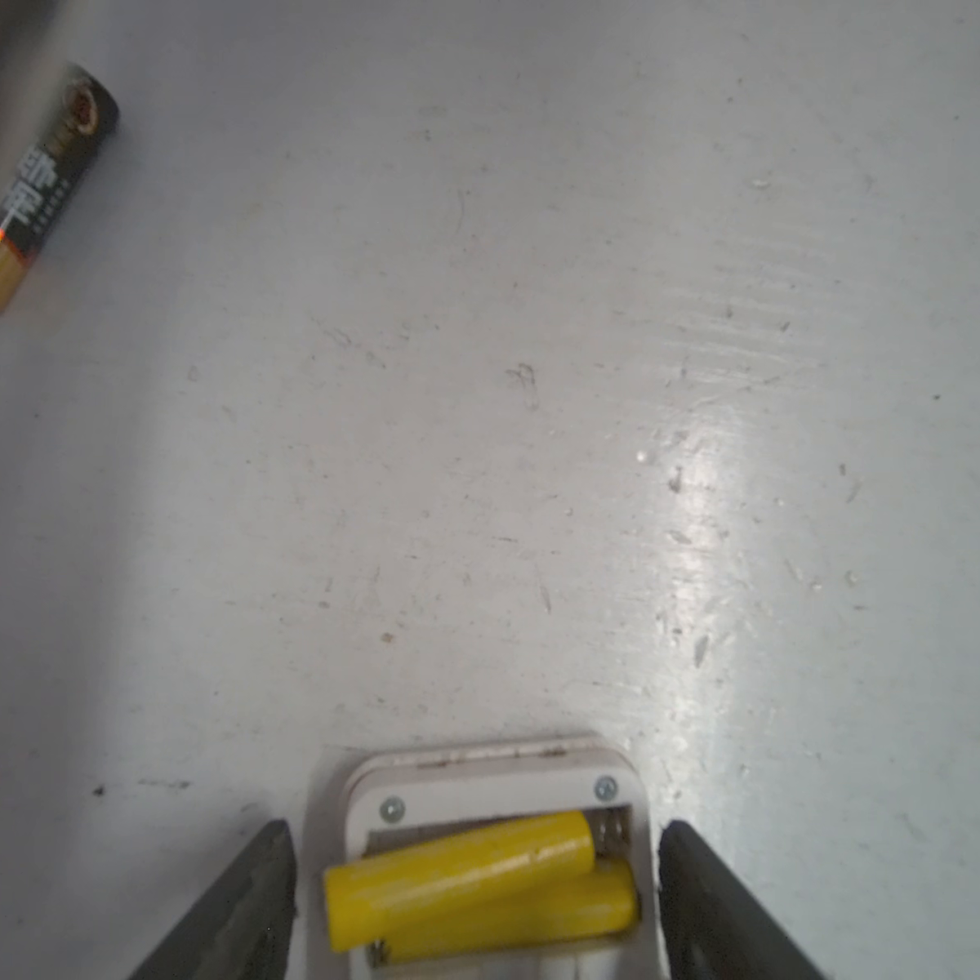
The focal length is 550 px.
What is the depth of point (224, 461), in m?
0.10
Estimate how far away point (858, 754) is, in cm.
11.2
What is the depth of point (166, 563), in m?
0.10
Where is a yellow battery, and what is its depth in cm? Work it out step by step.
Pixel: (431, 879)
Endpoints: (328, 912), (590, 830)
Apparent span = √((590 − 328)² + (912 − 830)²) = 275 px
Physical span ≈ 4.2 cm
Depth = focal length × physical span ÷ apparent span = 550 × 4.2 ÷ 275 = 8.4 cm
